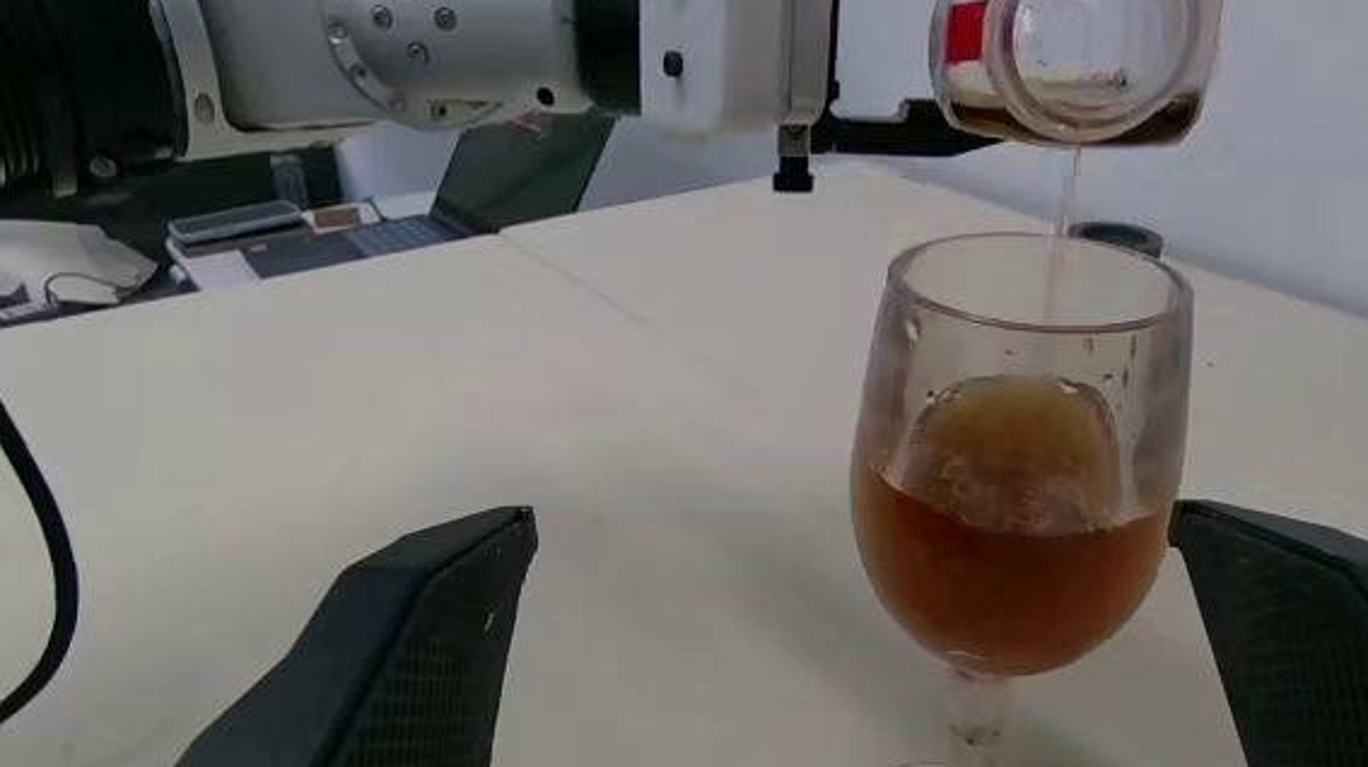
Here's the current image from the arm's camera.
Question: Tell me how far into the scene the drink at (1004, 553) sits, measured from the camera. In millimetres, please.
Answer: 185 mm

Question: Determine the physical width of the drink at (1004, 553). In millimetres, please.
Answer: 58 mm

